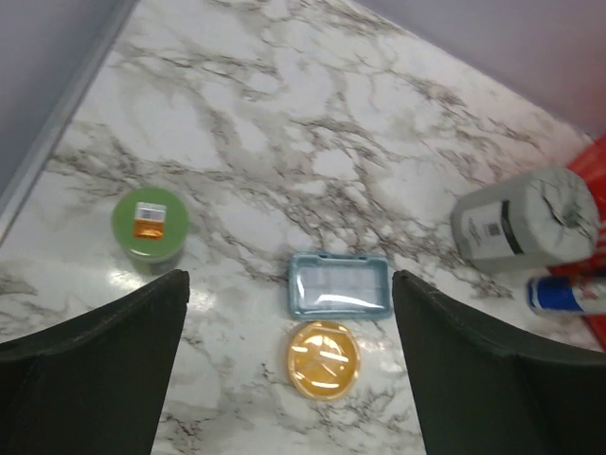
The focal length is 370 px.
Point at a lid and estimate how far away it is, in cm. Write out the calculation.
Pixel: (323, 351)
Endpoints: (323, 321), (323, 400)
Span in the image = 400 − 321 = 79 px
Actual span ≈ 7.4 cm
Depth = focal length × actual span / span in the image = 370 × 7.4 / 79 = 34.7 cm
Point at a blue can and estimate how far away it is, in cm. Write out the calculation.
Pixel: (579, 294)
Endpoints: (566, 277), (566, 312)
Span in the image = 312 − 277 = 35 px
Actual span ≈ 4.2 cm
Depth = focal length × actual span / span in the image = 370 × 4.2 / 35 = 44.4 cm
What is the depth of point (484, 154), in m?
0.523
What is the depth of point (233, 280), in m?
0.364
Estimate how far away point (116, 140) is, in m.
0.358
